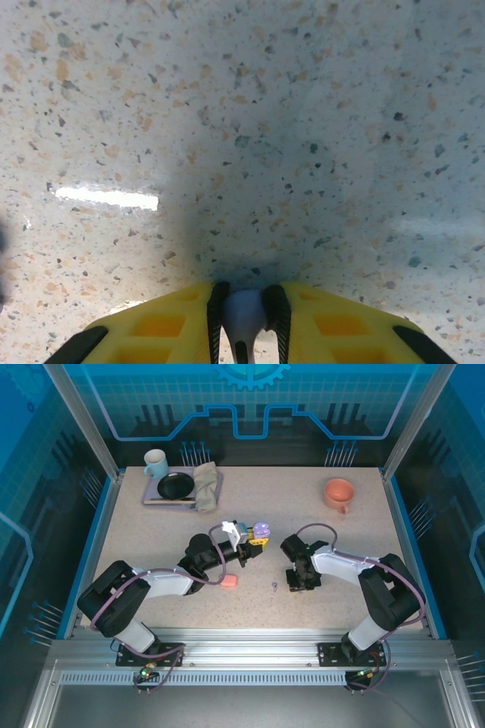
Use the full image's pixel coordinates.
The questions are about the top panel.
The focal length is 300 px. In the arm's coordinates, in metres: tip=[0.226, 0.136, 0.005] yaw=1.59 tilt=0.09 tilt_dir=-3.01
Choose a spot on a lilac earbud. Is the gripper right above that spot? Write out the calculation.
Lilac earbud: pixel (242, 316)
Where the gripper would land: (247, 295)
Gap right in the image ~ -0.002 m
Gap up in the image ~ 0.002 m
Image right, in the arm's axes = (cos(yaw), sin(yaw)) = (cos(1.59), sin(1.59)) = (-0.019, 1.000)
Image up, in the arm's axes = (-sin(yaw), cos(yaw)) = (-1.000, -0.019)
Move = gap right * image right + gap up * image up = -0.002 * (-0.019, 1.000) + 0.002 * (-1.000, -0.019) = (-0.002, -0.002) m
Target = tip + move = (0.226, 0.136) + (-0.002, -0.002) = (0.224, 0.134) m
Distance to move = sqrt((-0.002)**2 + (-0.002)**2) = 0.003 m
Lined up (within 0.02 m)? 0.003 < 0.02, so yes
